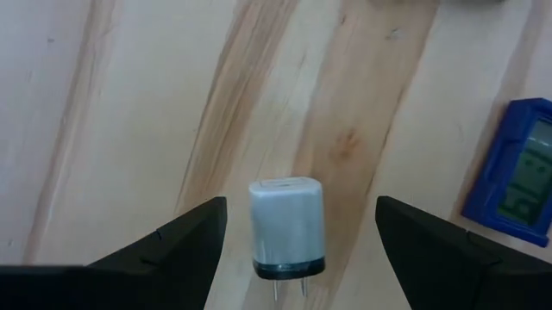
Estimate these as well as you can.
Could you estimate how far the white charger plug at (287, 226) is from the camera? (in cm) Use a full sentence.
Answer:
Looking through the camera, the white charger plug at (287, 226) is about 10.1 centimetres away.
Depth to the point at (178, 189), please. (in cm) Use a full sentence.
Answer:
In this image, the depth of the point at (178, 189) is roughly 12.6 centimetres.
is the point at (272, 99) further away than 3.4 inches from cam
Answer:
yes
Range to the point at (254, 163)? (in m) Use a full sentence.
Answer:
Along the camera's viewing axis, the point at (254, 163) is 0.128 metres out.
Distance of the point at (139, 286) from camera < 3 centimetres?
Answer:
no
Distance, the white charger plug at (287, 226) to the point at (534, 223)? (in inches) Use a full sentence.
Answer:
The direct distance between the white charger plug at (287, 226) and the point at (534, 223) works out to 4.6 inches.
